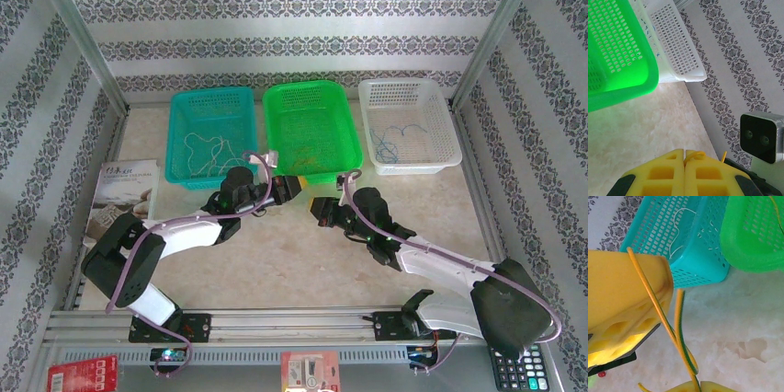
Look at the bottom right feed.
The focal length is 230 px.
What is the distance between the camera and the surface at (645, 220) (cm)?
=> 50.7 cm.
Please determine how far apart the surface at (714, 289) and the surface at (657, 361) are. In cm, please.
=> 15.7 cm.
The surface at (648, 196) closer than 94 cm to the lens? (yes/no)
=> Yes.
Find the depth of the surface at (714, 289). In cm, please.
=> 35.7 cm.
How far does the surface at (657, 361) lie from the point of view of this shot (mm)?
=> 384 mm.
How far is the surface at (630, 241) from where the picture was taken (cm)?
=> 48.3 cm.
